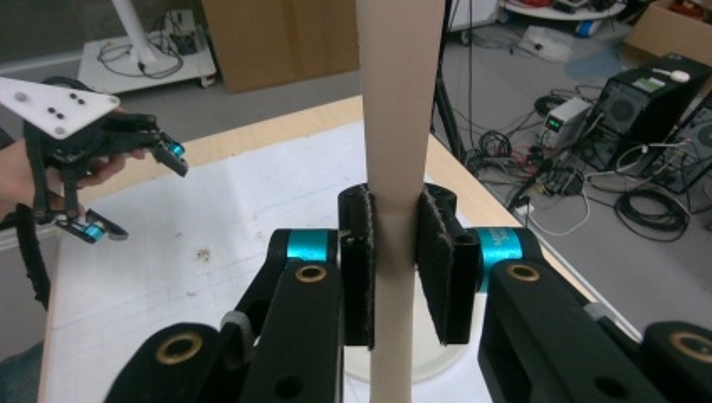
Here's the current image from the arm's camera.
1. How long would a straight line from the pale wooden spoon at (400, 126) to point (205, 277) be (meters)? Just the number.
0.42
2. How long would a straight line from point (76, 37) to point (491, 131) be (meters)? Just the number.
2.54
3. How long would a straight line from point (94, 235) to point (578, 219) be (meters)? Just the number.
1.51
